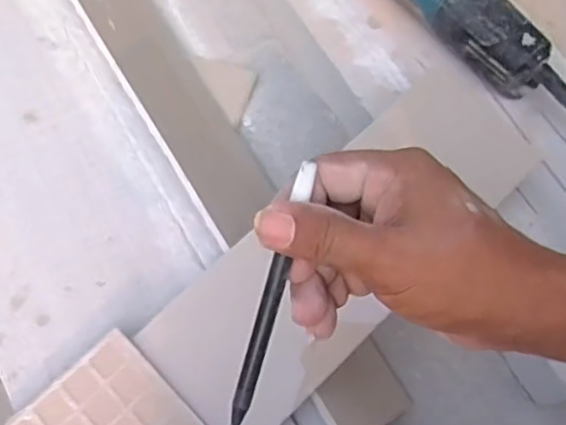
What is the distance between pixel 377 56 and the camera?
60.5 centimetres

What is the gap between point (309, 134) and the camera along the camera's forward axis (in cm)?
64.0

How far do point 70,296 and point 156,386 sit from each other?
0.337 ft

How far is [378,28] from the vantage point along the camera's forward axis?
0.618 meters

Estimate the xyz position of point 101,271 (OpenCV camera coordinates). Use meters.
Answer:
(-0.141, 0.046, 0.518)

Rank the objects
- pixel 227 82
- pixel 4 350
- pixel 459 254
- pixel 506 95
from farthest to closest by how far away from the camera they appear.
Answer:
pixel 227 82 > pixel 506 95 > pixel 4 350 > pixel 459 254

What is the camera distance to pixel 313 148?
0.630 m

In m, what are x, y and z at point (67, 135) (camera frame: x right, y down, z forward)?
(-0.182, -0.065, 0.570)

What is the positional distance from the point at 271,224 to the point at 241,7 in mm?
498

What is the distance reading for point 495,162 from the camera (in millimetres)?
553

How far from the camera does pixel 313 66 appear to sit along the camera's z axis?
687mm

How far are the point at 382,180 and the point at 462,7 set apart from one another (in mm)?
339

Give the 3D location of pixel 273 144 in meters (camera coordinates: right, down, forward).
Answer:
(-0.009, -0.067, 0.645)

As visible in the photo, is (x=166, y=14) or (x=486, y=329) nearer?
(x=486, y=329)

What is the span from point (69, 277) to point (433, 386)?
12.21 inches

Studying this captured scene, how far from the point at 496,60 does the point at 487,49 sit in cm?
1.2

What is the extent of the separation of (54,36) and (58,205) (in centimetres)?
17.9

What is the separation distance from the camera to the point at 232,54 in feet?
2.334

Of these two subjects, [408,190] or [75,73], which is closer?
[408,190]

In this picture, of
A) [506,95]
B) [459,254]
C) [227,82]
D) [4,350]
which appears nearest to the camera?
[459,254]

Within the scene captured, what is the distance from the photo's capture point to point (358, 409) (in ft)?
1.782

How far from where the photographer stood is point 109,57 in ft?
1.937

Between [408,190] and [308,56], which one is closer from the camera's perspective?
[408,190]
